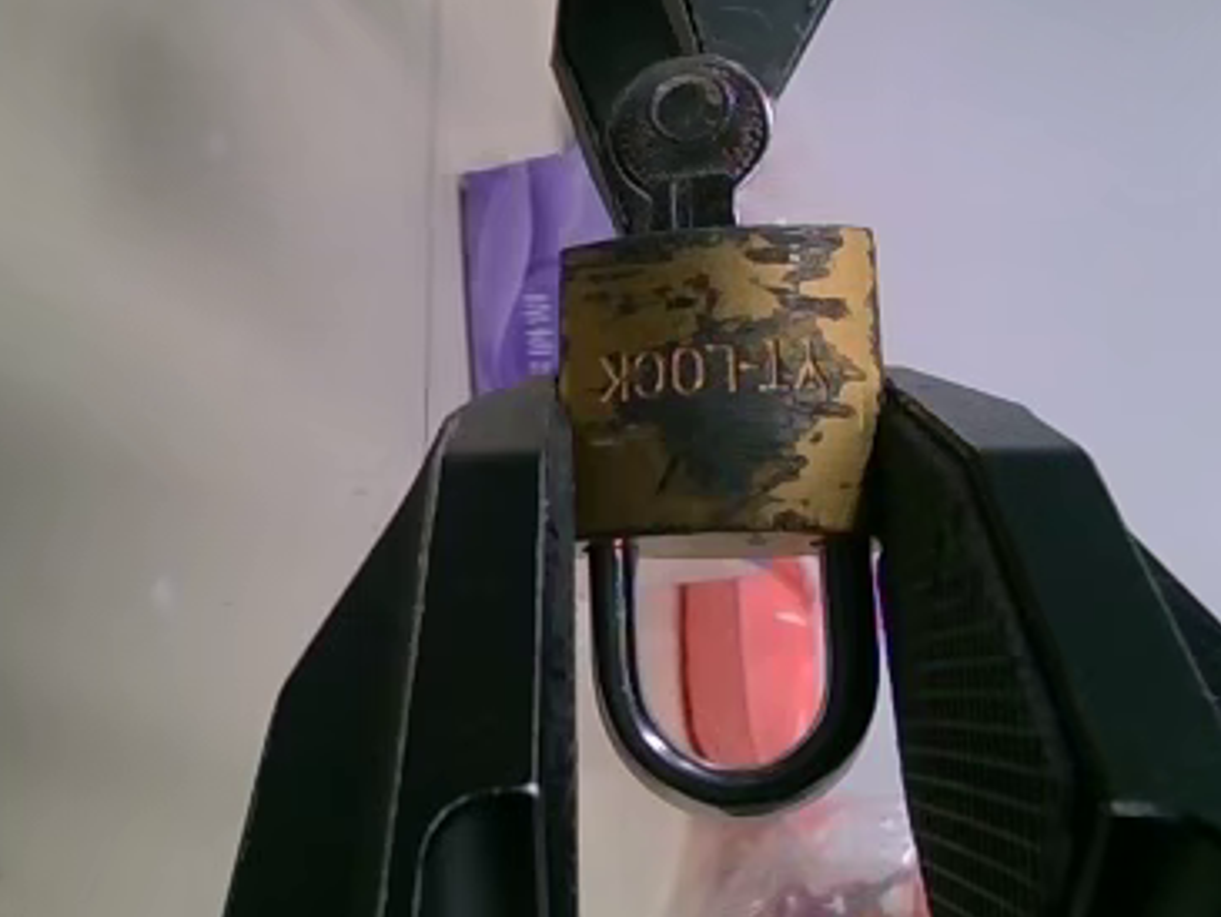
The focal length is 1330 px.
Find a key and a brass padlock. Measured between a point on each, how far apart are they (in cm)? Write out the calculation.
Key: at (690, 135), depth ≈ 10.5 cm
Brass padlock: at (724, 386), depth ≈ 9.4 cm
Offset across the image ≈ 1.9 cm
Depth offset = 10.5 - 9.4 = 1.1 cm
Straight-line distance = sqrt(offset across the image^2 + depth offset^2) = sqrt(1.9^2 + 1.1^2) = 2.2 cm
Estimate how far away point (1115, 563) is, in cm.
6.9
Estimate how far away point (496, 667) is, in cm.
6.7
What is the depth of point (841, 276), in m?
0.098
